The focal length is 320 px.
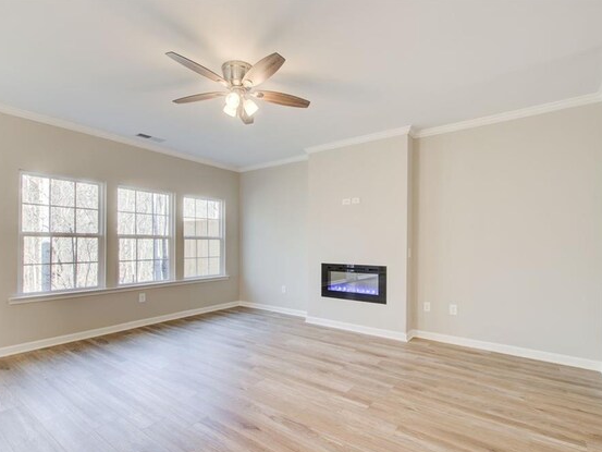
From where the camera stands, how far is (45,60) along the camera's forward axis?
2601mm

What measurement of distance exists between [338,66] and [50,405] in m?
3.53

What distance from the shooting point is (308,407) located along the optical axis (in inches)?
97.1

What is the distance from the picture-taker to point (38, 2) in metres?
1.97

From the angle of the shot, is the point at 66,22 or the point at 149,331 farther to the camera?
the point at 149,331

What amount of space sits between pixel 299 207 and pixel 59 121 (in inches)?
137

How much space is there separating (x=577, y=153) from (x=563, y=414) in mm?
2496

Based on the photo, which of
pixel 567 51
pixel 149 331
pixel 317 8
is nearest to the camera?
pixel 317 8

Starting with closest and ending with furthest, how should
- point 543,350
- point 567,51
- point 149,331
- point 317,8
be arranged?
point 317,8 → point 567,51 → point 543,350 → point 149,331

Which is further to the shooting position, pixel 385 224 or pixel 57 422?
pixel 385 224

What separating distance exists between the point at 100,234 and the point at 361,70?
12.8 feet

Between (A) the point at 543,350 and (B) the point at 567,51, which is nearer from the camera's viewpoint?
(B) the point at 567,51

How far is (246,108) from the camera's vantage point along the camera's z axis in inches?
108

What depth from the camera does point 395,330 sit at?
4.16m

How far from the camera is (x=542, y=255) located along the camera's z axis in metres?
3.47

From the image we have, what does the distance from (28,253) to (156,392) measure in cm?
250

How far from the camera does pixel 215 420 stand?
7.48 feet

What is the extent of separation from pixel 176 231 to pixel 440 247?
13.1 ft

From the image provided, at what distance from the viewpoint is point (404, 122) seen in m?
3.96

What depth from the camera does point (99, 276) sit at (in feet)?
14.3

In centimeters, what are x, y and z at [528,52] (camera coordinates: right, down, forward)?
(174, -132, 248)

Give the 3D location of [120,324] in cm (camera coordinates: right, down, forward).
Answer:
(-255, 138, 451)

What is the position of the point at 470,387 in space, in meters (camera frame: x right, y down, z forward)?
(1.49, 1.41, 2.81)
